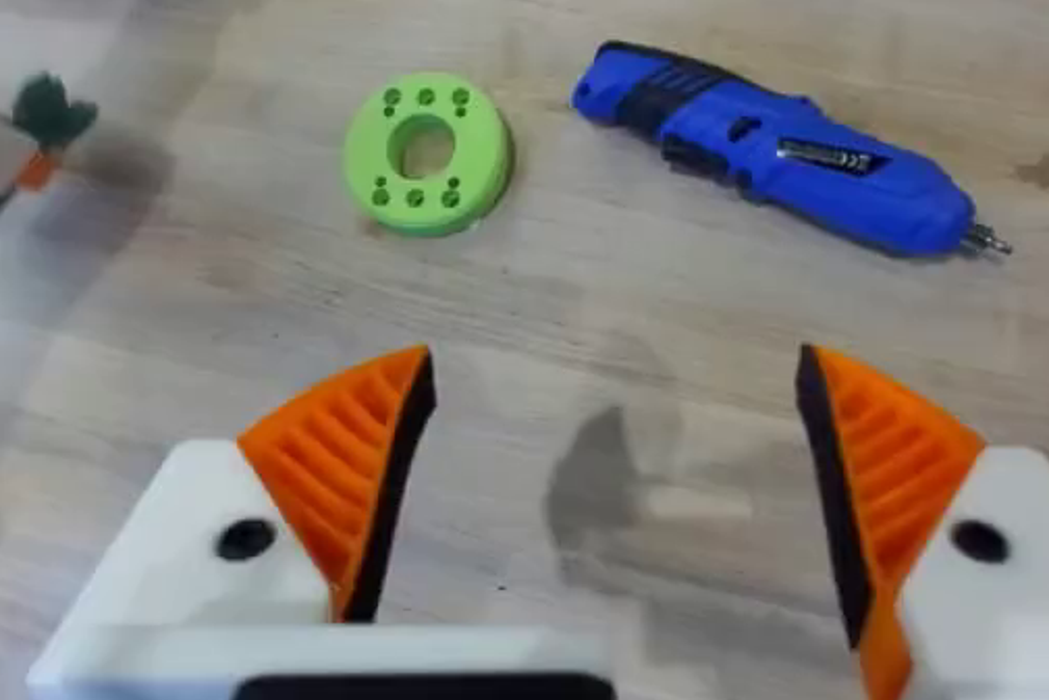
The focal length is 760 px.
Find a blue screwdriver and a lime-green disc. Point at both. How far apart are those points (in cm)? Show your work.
Blue screwdriver: at (744, 133), depth ≈ 36.5 cm
Lime-green disc: at (424, 206), depth ≈ 39.7 cm
Gap in the image plane ≈ 16.4 cm
Depth gap = 39.7 - 36.5 = 3.2 cm
Straight-line distance = √(gap in the image plane² + depth gap²) = √(16.4² + 3.2²) = 16.7 cm
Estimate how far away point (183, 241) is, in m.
0.431
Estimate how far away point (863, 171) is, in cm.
35.0
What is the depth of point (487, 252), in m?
0.411
